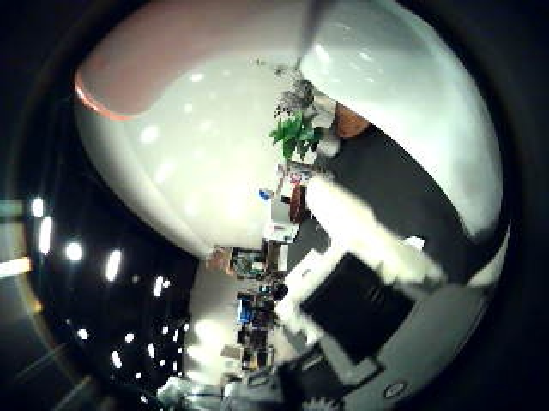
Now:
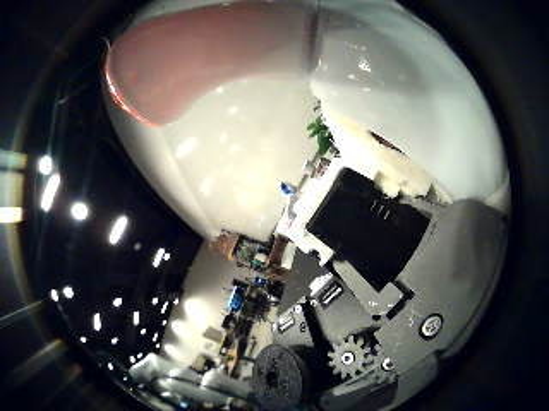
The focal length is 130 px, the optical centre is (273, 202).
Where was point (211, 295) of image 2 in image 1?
[219, 313]
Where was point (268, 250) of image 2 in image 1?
[264, 257]
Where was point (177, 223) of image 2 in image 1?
[169, 248]
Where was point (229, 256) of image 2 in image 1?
[227, 270]
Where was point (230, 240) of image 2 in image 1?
[226, 255]
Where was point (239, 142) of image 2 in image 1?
[213, 158]
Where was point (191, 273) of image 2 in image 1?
[194, 296]
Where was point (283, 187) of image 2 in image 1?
[262, 194]
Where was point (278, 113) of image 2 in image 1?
[245, 125]
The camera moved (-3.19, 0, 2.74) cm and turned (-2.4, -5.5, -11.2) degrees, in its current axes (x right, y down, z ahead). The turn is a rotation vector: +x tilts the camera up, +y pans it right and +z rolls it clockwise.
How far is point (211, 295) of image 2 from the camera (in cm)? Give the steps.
In image 1: (219, 313)
Lens distortion: too large to triangulate
Estimated depth ≈ 445.8 cm
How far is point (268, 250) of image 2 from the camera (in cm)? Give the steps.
In image 1: (264, 257)
Lens distortion: small
Without the rotation = (264, 257) rotated by (2.4, 5.5, 11.2) degrees = (267, 249)
Shift in x = 267 - 268 = -1 px, too small to triangulate
Estimated depth ≈ 166.8 cm
